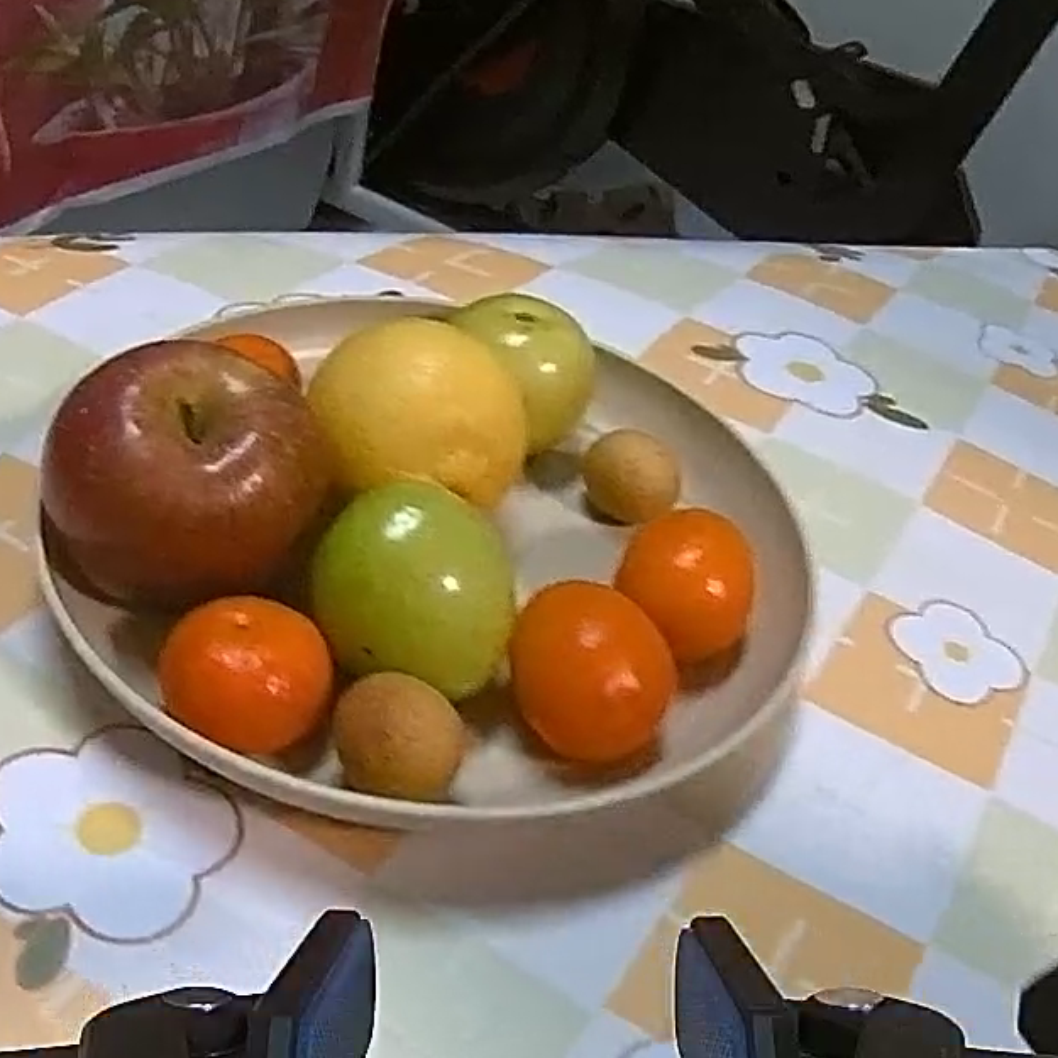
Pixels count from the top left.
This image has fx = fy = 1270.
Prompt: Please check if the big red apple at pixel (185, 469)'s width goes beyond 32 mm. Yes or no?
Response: yes

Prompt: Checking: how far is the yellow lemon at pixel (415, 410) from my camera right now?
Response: 295 mm

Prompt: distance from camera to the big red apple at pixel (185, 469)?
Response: 264 mm

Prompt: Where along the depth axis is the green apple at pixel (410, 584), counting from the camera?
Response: 268 mm

